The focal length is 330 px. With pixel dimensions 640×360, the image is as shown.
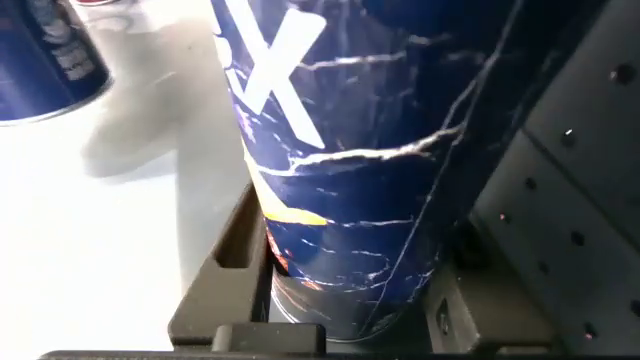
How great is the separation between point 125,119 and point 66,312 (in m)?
0.145

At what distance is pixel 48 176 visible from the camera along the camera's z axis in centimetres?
21.7

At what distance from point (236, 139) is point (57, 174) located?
121mm

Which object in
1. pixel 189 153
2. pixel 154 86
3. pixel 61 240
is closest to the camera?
pixel 61 240

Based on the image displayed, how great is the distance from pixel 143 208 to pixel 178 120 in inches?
3.12

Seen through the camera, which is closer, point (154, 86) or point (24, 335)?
point (24, 335)

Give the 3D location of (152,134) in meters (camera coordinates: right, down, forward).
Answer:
(-0.121, -0.033, 0.238)

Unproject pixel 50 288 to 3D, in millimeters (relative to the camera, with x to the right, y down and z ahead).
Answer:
(-140, 57, 170)

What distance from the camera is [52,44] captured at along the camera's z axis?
173 mm

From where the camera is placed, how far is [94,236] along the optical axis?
7.39 inches

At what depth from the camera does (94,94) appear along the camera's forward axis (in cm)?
19.6

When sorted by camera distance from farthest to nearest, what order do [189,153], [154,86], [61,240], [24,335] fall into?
[154,86]
[189,153]
[61,240]
[24,335]

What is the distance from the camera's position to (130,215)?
196 mm

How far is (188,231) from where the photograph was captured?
0.187 meters

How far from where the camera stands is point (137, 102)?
0.860 feet

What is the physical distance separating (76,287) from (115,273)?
0.020 meters

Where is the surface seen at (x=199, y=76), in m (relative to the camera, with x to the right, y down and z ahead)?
(-0.102, -0.088, 0.280)

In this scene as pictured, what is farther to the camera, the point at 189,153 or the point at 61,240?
the point at 189,153

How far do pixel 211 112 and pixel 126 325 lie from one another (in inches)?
6.04

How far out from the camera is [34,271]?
0.176 m

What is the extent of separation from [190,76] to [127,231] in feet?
0.493

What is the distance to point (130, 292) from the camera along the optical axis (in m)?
0.167

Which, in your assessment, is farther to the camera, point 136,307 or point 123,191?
point 123,191
